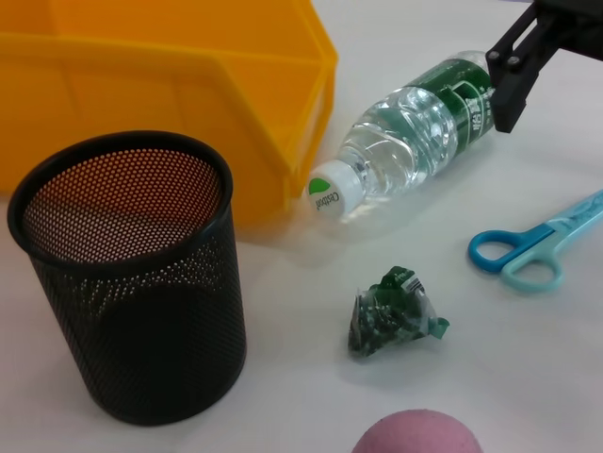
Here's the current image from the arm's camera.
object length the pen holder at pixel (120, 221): 12.7 centimeters
